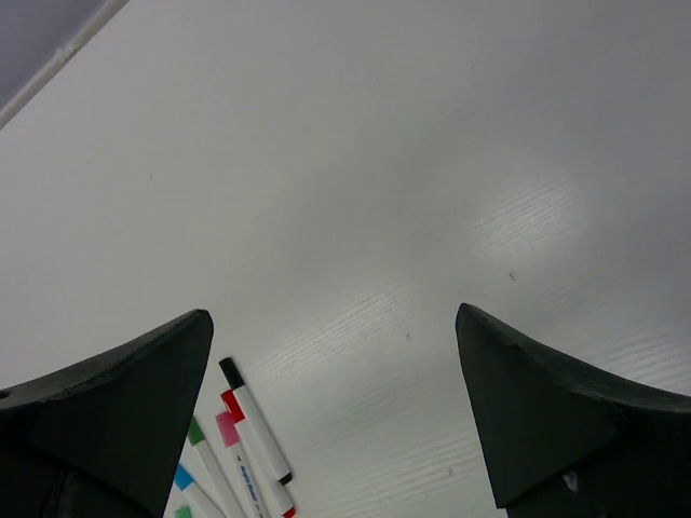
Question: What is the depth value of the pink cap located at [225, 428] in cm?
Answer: about 39.2 cm

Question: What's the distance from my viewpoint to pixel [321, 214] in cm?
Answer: about 37.2 cm

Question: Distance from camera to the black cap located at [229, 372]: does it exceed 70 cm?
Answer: nope

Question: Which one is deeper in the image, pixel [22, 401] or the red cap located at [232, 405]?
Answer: the red cap located at [232, 405]

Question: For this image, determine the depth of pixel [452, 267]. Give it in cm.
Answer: about 33.2 cm

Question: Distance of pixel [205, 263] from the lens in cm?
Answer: about 41.3 cm

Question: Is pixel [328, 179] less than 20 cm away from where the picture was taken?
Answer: nope

